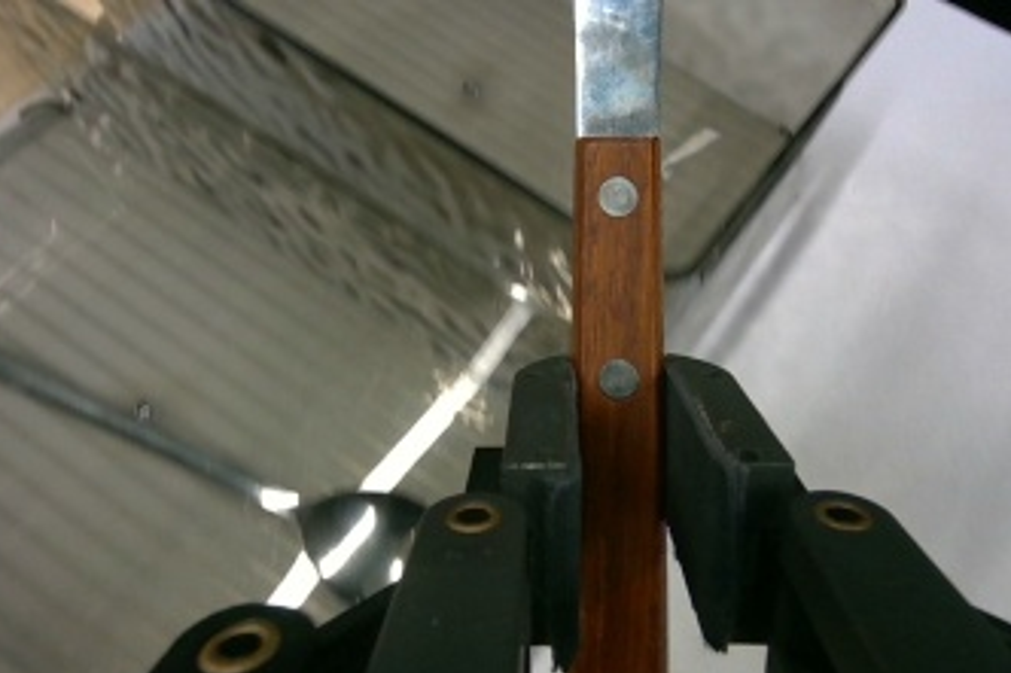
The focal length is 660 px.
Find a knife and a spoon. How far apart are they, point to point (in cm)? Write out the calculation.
Knife: at (619, 306), depth ≈ 8.9 cm
Spoon: at (330, 528), depth ≈ 20.9 cm
Difference in the image plane ≈ 10.1 cm
Depth difference = 20.9 - 8.9 = 12.0 cm
Straight-line distance = √(difference in the image plane² + depth difference²) = √(10.1² + 12.0²) = 15.7 cm
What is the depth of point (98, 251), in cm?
24.1
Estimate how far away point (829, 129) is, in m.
0.296
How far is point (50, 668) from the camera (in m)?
0.190
